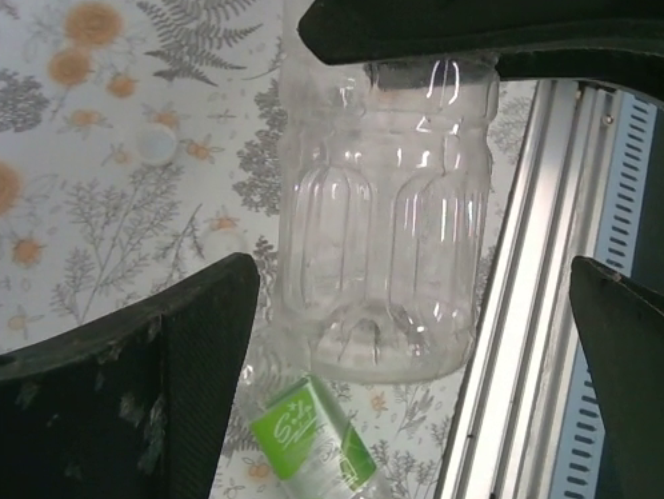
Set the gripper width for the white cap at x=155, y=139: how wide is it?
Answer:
2.9 centimeters.
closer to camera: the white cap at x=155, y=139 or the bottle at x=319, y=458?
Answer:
The bottle.
